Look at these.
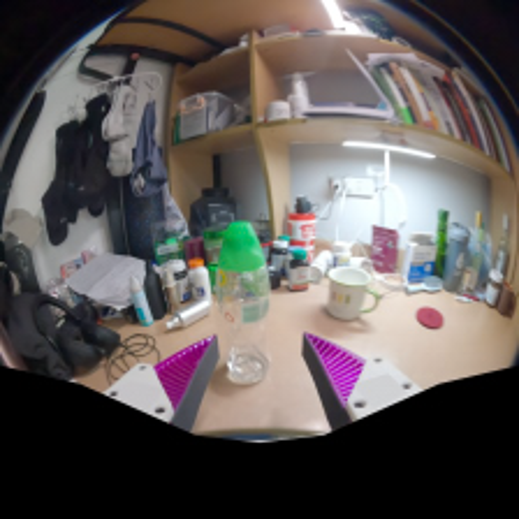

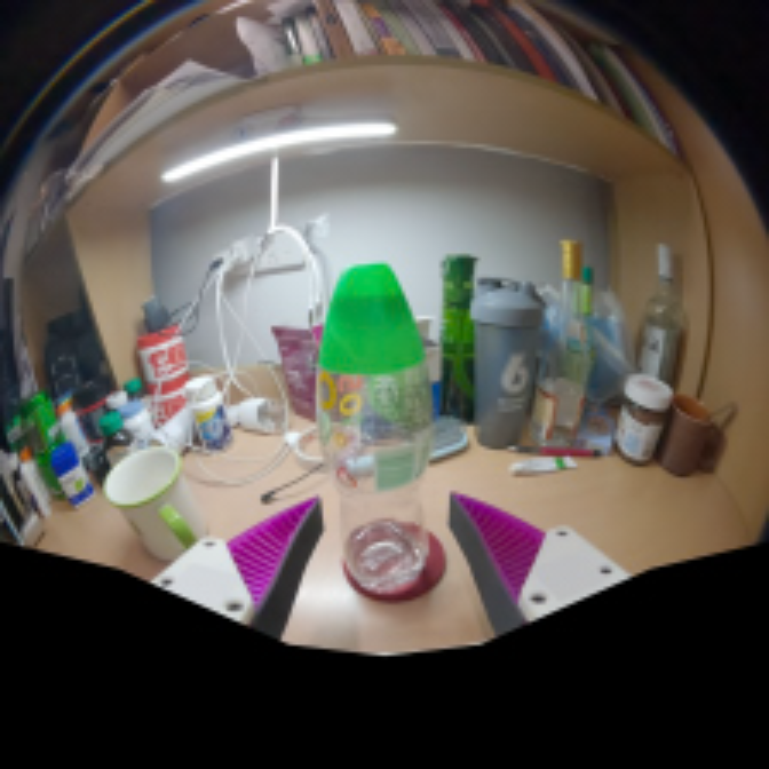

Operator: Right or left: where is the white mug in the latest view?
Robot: left
